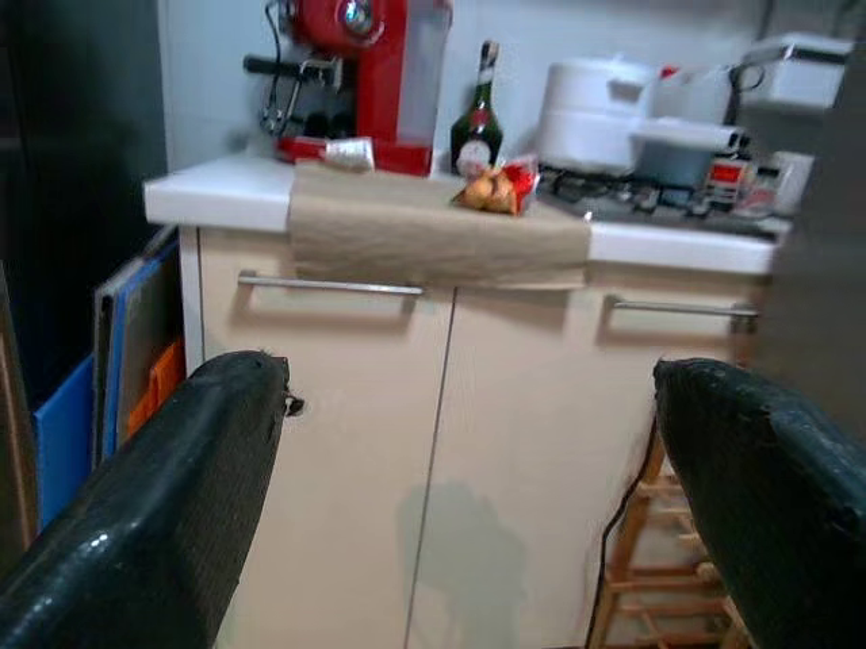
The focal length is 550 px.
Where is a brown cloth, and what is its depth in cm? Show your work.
Location: (433, 230)
Edge pixels: (287, 218), (589, 243)
Size in pixels = sqrt((589 - 287)^2 + (243 - 218)^2) = 303 px
True size: about 32.8 cm
Distance from the camera = focal length * true size / size in pixels = 550 * 32.8 / 303 = 59.5 cm
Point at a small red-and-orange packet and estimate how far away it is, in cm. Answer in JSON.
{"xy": [493, 188], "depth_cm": 60.1}
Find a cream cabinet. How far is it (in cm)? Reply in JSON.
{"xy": [406, 446], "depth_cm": 70.1}
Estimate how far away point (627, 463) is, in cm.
76.7
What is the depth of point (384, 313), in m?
0.63
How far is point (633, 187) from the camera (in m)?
0.83
